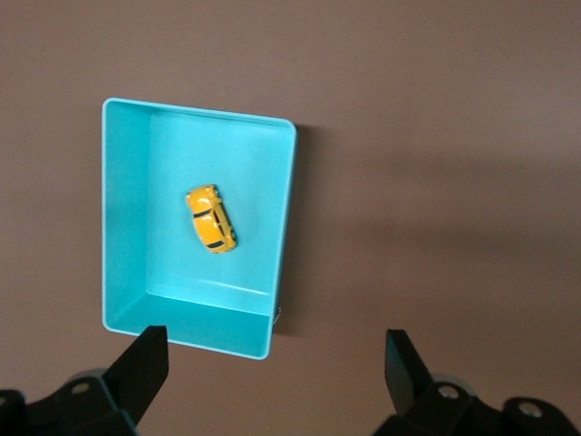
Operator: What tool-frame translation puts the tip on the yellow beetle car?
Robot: Left by 4.7in, up by 0.3in and forward by 14.9in.
